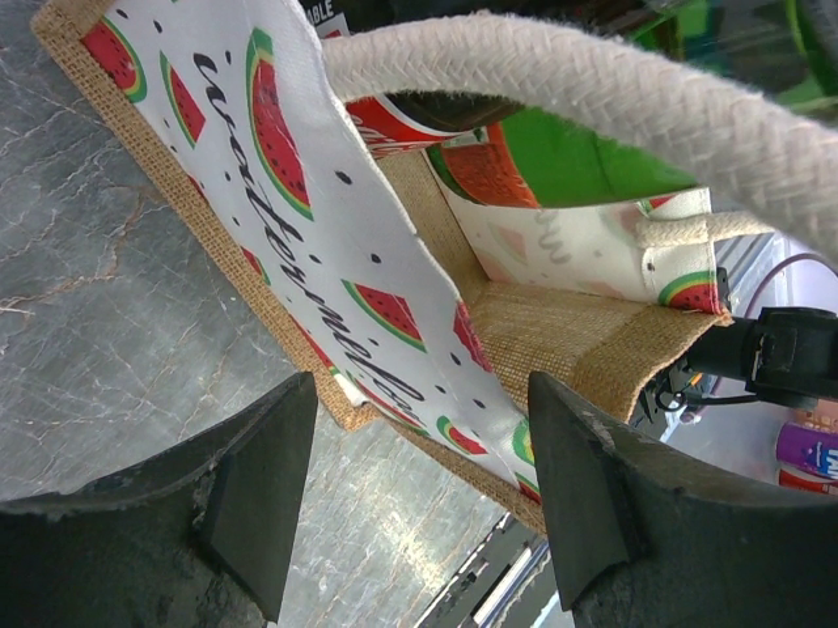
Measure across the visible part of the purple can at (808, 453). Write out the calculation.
Physical size ≈ 6.0 cm
Endpoints: (804, 470), (815, 431)
Apparent size = √((815 − 804)² + (470 − 431)²) = 41 px
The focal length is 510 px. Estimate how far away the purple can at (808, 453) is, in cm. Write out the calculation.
Distance from the camera = focal length × physical size / apparent size = 510 × 6.0 / 41 = 74.6 cm
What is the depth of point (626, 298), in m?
0.244
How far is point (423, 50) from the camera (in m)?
0.077
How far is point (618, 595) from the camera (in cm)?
7.9
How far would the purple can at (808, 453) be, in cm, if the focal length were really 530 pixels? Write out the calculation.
Distance from the camera = focal length × physical size / apparent size = 530 × 6.0 / 41 = 77.6 cm
